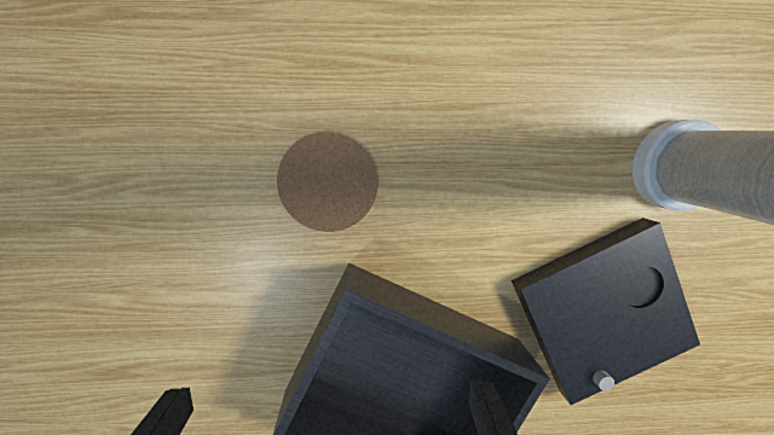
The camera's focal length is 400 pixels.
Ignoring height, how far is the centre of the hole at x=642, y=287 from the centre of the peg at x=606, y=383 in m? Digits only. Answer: 0.11
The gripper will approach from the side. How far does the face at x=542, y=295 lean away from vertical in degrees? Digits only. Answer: 90
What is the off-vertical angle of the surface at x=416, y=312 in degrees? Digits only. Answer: 0
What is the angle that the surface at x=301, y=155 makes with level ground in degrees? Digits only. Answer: 0
